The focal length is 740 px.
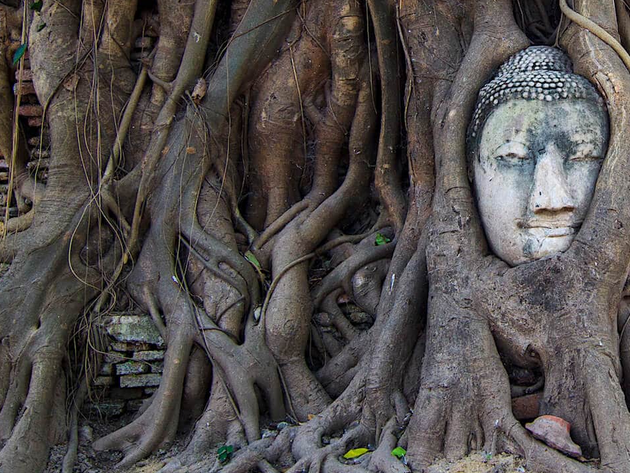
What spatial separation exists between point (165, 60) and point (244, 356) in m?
1.89

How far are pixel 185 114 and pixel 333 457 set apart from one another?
7.31ft

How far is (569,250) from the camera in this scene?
302 centimetres

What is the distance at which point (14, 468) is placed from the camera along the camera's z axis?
11.5 ft

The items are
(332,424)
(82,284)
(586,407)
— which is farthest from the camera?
(82,284)

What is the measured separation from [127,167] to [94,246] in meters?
0.51

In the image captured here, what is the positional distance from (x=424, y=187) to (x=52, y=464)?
2.27 m

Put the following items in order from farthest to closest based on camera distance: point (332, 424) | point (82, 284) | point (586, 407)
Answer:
1. point (82, 284)
2. point (332, 424)
3. point (586, 407)

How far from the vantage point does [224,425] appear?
12.1 feet

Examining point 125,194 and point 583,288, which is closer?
point 583,288

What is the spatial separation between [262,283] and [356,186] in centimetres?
80

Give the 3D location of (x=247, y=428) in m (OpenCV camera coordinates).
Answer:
(-0.32, 0.92, 3.61)

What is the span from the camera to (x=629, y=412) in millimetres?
2907

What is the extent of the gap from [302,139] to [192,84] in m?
0.71

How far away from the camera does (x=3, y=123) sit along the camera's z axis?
15.6ft

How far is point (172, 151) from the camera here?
14.3ft

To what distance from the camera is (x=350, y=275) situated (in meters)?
4.10

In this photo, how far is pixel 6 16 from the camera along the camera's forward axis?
186 inches

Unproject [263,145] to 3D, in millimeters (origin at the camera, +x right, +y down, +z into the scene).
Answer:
(-302, -543, 4453)

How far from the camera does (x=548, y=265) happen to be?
3.03m

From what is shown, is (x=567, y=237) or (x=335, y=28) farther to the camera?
(x=335, y=28)

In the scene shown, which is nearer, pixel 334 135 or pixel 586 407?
pixel 586 407

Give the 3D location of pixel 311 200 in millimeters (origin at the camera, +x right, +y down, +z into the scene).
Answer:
(-20, -214, 4367)
